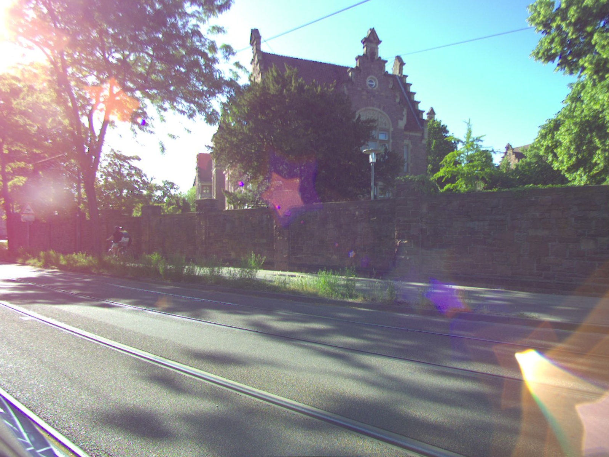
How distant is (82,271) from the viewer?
15.6 m

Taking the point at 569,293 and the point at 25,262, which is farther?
the point at 25,262

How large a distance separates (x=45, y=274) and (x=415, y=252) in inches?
592

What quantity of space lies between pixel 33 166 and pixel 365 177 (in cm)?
3302

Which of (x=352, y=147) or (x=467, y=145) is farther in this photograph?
(x=467, y=145)

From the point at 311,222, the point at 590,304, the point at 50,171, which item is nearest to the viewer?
the point at 590,304

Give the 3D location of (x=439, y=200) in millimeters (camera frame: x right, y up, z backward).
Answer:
(3554, 716, -9853)

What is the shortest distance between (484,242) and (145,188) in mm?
43296

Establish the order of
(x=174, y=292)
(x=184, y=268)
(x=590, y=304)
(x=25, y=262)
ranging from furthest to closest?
1. (x=25, y=262)
2. (x=184, y=268)
3. (x=174, y=292)
4. (x=590, y=304)

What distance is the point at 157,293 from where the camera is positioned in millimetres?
10344

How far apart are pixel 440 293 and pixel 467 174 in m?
38.8

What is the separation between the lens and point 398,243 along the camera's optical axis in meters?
10.5

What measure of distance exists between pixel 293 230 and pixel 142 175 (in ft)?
125

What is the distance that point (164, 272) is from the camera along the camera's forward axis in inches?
465

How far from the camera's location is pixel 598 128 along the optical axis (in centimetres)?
1377

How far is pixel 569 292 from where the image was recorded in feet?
26.2

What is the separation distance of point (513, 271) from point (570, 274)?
111cm

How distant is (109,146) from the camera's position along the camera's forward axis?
1571 centimetres

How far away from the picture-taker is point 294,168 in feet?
58.5

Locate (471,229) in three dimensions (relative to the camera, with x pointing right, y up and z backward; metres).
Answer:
(4.15, -0.04, -9.34)

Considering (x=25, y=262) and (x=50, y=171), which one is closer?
(x=25, y=262)

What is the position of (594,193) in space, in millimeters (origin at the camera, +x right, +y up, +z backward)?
(6076, 706, -7777)

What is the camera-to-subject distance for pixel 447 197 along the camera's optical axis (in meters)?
9.74
